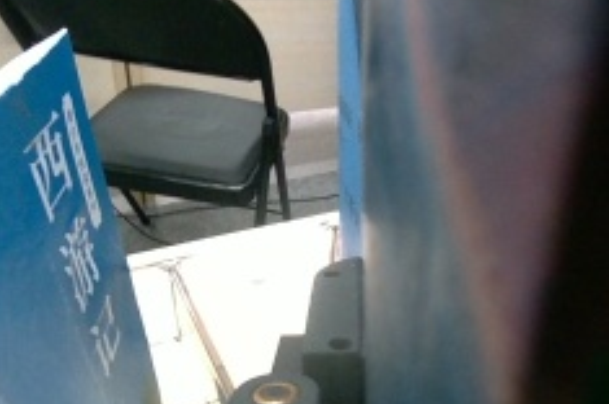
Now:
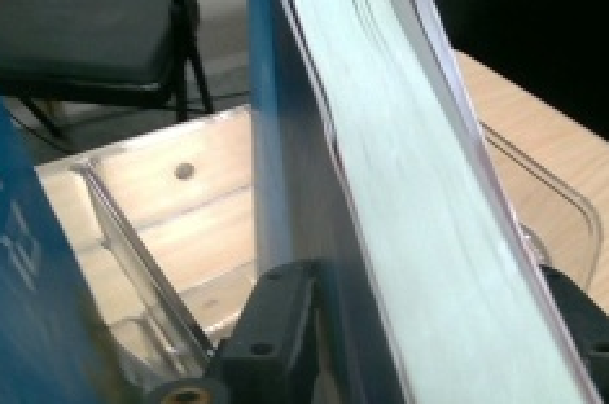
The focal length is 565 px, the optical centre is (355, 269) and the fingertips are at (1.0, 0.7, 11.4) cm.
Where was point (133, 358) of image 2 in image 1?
out of view
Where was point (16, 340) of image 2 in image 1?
out of view
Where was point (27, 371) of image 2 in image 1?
out of view
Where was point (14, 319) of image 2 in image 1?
[90, 403]
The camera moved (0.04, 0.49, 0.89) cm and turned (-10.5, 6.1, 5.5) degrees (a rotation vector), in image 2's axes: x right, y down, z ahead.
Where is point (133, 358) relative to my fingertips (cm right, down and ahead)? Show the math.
In image 1: out of view, so can't triangulate
Estimated depth ≈ 29.8 cm
Right of the camera = (x − centre x) × depth / focal length = (133 − 355) × 29.8 / 565 = -11.7 cm
Down from the camera = (y − centre y) × depth / focal length = (358 − 269) × 29.8 / 565 = 4.7 cm
From the fingertips = (right, down, depth) − fingertips = (-11.7, 4.7, 29.8) − (1.0, 0.7, 11.4) = (-12.7, 4.0, 18.4) cm
Between the fingers? no
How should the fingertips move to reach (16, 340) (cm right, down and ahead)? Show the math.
In image 1: out of view, so can't triangulate
Estimated depth ≈ 15.2 cm
Right of the camera = (x − centre x) × depth / focal length = (16 − 355) × 15.2 / 565 = -9.1 cm
Down from the camera = (y − centre y) × depth / focal length = (340 − 269) × 15.2 / 565 = 1.9 cm
From the fingertips = (right, down, depth) − fingertips = (-9.1, 1.9, 15.2) − (1.0, 0.7, 11.4) = (-10.1, 1.2, 3.8) cm
Between the fingers? no
